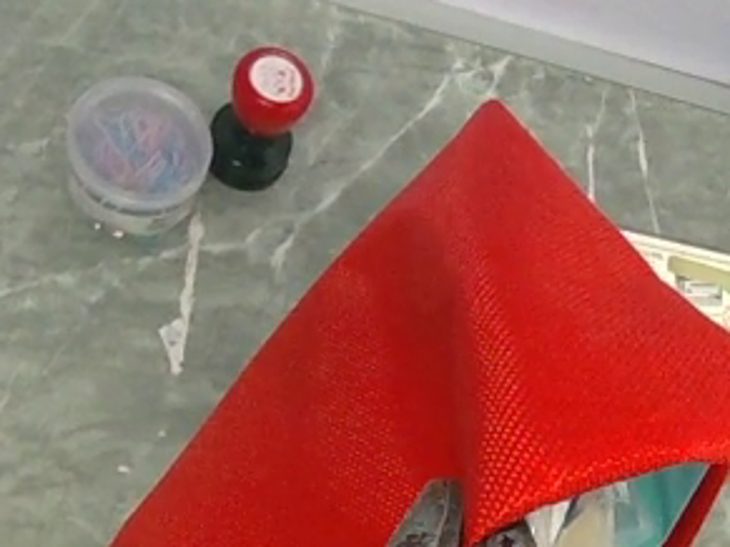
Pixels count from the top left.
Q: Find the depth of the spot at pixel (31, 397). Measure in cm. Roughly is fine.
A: 45
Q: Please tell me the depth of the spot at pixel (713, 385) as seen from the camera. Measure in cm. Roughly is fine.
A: 15
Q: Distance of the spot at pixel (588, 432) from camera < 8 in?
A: Yes.
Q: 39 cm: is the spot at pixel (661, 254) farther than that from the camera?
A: Yes.
